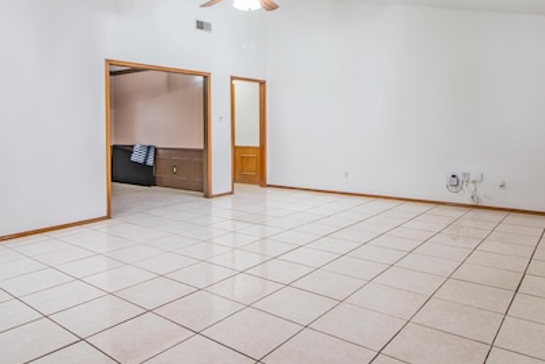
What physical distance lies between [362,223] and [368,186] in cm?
188

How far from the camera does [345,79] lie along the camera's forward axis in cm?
724

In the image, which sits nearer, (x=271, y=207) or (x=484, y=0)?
(x=484, y=0)

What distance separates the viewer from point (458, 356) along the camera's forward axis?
7.96 feet

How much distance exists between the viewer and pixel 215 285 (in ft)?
11.0

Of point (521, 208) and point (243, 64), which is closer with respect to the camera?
point (521, 208)

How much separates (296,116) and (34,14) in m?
4.67

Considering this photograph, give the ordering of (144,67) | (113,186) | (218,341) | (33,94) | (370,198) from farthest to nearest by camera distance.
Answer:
(113,186) > (370,198) > (144,67) > (33,94) > (218,341)

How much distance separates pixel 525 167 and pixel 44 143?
20.6 ft

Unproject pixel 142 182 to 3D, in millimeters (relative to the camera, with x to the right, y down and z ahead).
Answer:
(-2722, -6, 8669)

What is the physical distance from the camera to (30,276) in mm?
3521

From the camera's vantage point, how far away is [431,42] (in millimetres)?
6377

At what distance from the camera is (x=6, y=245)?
438 cm

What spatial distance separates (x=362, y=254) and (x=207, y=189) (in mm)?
3615

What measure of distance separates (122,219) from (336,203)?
330 cm

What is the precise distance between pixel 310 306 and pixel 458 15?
5185 millimetres

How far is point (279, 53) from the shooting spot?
7.87 meters

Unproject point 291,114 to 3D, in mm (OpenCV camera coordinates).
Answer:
(353, -1301, 7939)

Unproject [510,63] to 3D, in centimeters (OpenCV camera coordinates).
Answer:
(332, -168, 586)

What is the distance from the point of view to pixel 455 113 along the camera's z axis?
250 inches

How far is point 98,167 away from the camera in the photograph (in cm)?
536

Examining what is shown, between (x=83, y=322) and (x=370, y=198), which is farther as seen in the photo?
(x=370, y=198)

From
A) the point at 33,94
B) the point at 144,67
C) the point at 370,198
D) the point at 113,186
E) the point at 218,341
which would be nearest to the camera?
the point at 218,341
